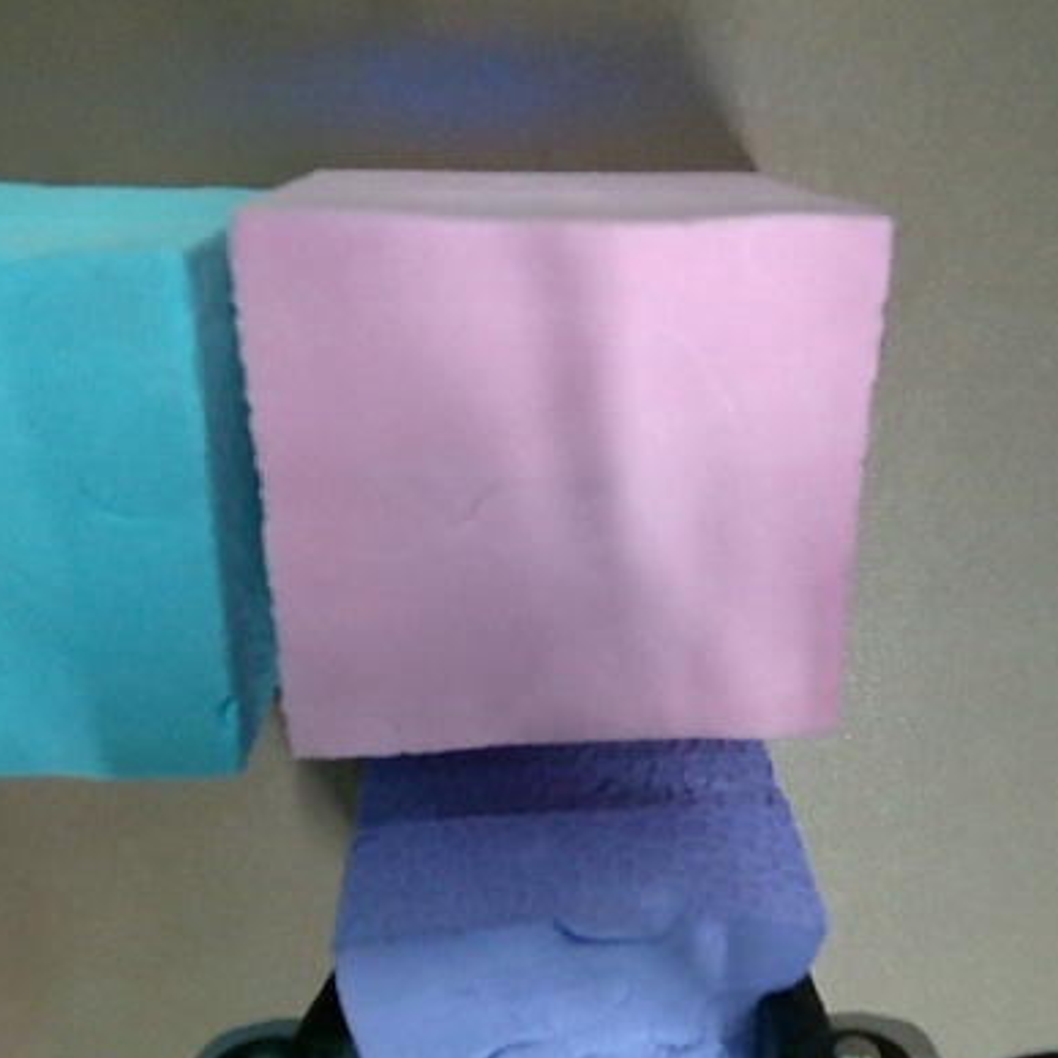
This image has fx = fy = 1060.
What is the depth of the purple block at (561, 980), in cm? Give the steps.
Physical span ≈ 5.4 cm
Opposite edges: (339, 980), (794, 980)
Span in the image = 794 − 339 = 455 px
Depth = focal length × physical span / span in the image = 1060 × 5.4 / 455 = 12.6 cm
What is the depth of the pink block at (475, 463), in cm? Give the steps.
Physical span ≈ 6.0 cm
Opposite edges: (260, 463), (860, 463)
Span in the image = 860 − 260 = 600 px
Depth = focal length × physical span / span in the image = 1060 × 6.0 / 600 = 10.6 cm
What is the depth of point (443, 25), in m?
0.14
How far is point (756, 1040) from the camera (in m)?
0.13
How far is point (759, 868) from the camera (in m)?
0.13
